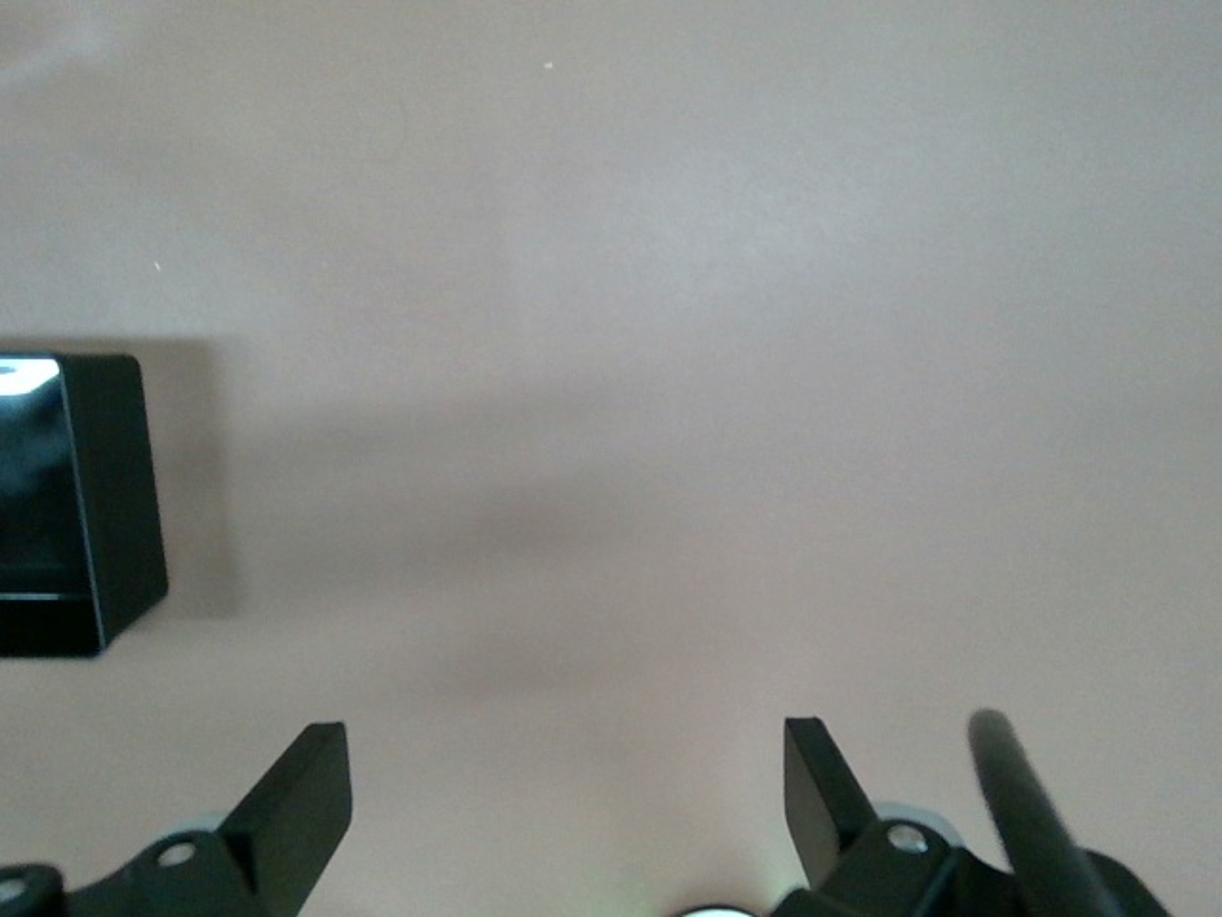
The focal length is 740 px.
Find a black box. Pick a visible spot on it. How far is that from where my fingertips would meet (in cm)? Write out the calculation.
Where the fingertips would meet: pixel (567, 730), depth ~ 16.4 cm
Black box: pixel (52, 600), depth ~ 62.6 cm
Ahead = object depth - fingertip depth = 62.6 - 16.4 = 46.2 cm
Right of the fingertips ~ -47.1 cm
Down from the fingertips ~ 5.9 cm
Distance = sqrt(ahead**2 + right**2 + down**2) = sqrt(46.2**2 + (-47.1)**2 + 5.9**2) = 66.2 cm
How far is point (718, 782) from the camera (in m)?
0.710
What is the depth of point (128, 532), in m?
0.599
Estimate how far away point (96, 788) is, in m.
0.725
